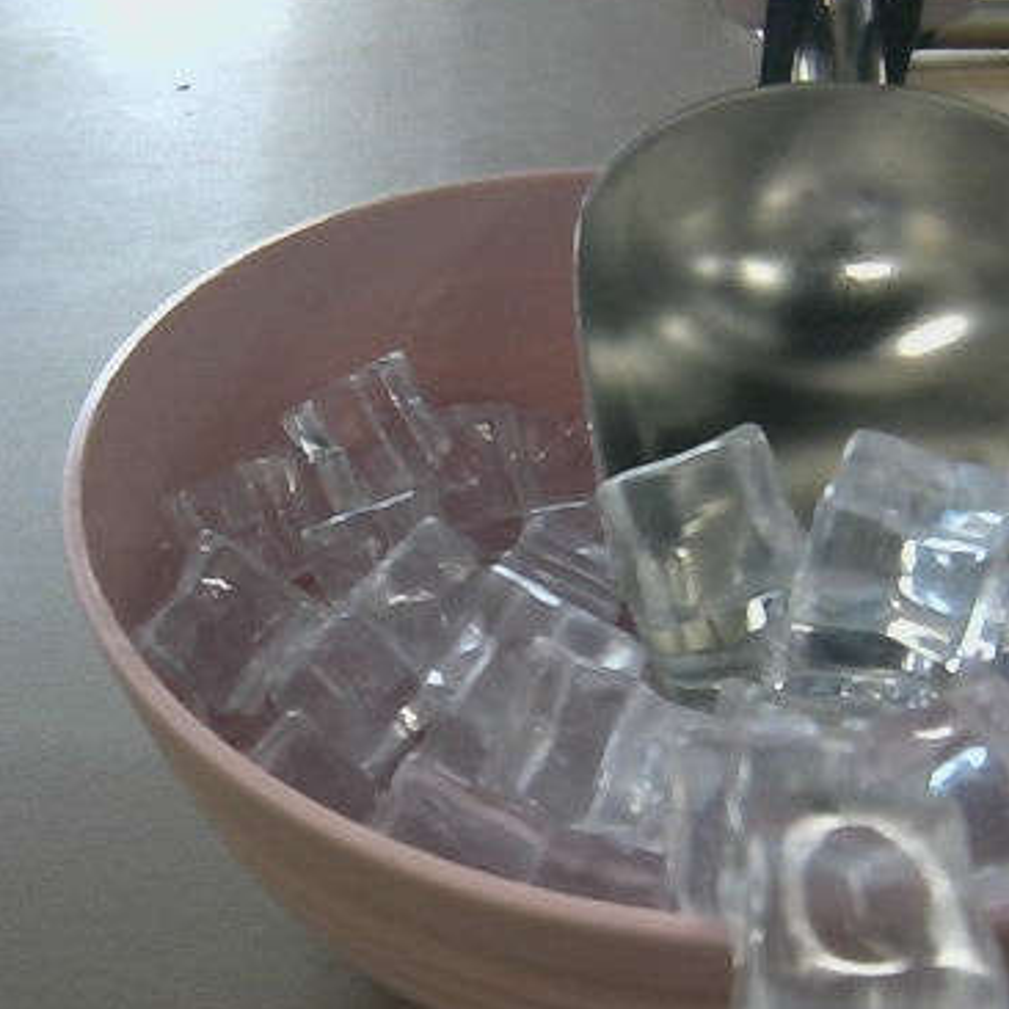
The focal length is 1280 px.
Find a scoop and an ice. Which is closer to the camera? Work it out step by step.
Scoop: pixel (817, 263), depth ≈ 24.1 cm
Ice: pixel (707, 533), depth ≈ 17.7 cm
Depths: 17.7 < 24.1
Closer: ice
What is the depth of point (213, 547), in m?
0.234
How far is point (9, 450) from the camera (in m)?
0.384
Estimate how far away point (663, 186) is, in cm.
24.2
